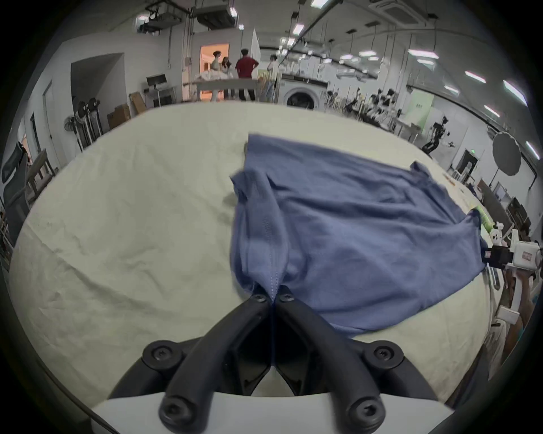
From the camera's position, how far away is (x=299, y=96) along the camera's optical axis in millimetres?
1635

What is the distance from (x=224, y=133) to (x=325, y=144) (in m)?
0.25

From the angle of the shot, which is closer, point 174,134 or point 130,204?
point 130,204

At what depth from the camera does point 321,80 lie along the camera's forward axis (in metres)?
1.43

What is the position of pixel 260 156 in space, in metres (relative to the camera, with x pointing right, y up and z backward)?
(-0.018, 0.098, -0.246)

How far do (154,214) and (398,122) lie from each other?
6002 mm

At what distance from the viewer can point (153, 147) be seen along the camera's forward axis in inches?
10.33

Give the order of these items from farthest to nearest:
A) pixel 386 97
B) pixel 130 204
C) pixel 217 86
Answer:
1. pixel 386 97
2. pixel 217 86
3. pixel 130 204

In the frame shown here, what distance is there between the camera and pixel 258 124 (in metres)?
0.40

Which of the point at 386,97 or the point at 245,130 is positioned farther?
the point at 386,97

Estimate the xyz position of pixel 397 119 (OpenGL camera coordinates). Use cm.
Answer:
(389.1, 304.2, -334.7)

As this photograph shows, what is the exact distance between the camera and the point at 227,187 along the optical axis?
7.79 inches

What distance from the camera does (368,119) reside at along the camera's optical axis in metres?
3.93

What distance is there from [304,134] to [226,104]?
52.9 centimetres

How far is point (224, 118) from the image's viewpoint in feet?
1.43

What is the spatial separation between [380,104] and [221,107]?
556.2 centimetres

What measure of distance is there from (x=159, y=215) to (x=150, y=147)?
0.760ft

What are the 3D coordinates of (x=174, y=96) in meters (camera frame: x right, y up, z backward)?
(-3.565, 4.455, -4.044)

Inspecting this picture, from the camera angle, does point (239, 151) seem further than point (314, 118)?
No

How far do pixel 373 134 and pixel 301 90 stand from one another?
145.9 centimetres

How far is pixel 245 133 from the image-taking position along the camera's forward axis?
33.9cm

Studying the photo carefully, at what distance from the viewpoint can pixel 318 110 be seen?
1.72 m

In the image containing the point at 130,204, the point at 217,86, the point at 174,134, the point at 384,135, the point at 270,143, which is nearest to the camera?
the point at 130,204
